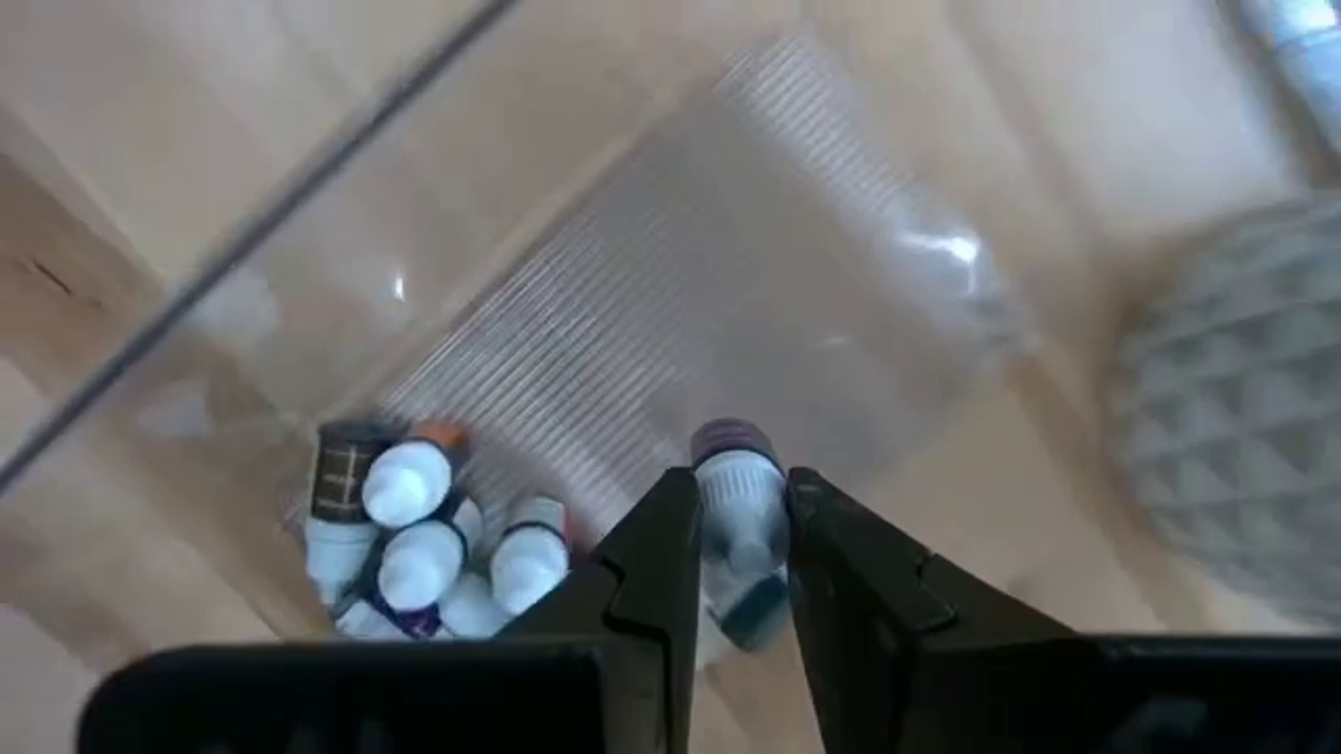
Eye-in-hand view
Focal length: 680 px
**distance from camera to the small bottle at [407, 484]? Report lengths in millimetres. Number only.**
153

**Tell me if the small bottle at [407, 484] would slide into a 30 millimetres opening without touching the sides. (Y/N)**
Y

